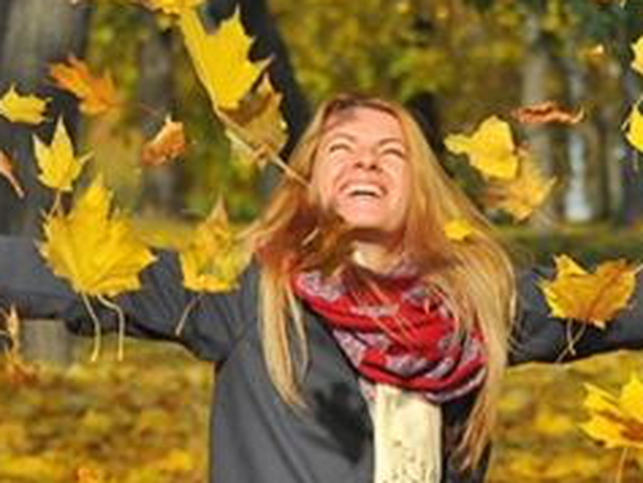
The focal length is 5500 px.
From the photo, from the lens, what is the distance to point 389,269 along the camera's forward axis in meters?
9.63

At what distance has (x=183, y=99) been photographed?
6190 centimetres

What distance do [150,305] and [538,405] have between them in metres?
12.8

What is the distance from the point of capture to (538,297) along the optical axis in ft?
32.4

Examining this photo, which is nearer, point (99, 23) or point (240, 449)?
point (240, 449)

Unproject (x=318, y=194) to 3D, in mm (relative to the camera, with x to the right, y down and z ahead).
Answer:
(-5, -83, 9654)

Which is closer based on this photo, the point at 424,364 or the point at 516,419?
the point at 424,364

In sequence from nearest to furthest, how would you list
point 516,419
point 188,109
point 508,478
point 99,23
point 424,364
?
point 424,364
point 508,478
point 516,419
point 99,23
point 188,109

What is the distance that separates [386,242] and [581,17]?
26.3 metres

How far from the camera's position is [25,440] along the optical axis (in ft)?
63.7

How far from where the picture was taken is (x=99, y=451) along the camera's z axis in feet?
62.2

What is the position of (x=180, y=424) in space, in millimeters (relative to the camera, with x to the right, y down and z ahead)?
(-532, 690, 20755)

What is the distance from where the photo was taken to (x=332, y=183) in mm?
9598

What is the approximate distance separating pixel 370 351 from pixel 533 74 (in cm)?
7063

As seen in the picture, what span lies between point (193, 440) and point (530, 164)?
10.8 meters

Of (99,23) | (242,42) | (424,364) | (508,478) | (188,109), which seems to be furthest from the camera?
(188,109)

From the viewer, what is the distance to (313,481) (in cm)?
961

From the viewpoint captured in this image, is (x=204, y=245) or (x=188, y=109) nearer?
(x=204, y=245)

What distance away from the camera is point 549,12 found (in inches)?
1488

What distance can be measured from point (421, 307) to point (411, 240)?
139 millimetres

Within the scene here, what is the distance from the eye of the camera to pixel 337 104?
32.0ft

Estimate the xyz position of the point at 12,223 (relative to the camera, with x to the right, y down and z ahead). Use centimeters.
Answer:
(-131, -7, 2335)

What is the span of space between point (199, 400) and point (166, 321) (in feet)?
43.5
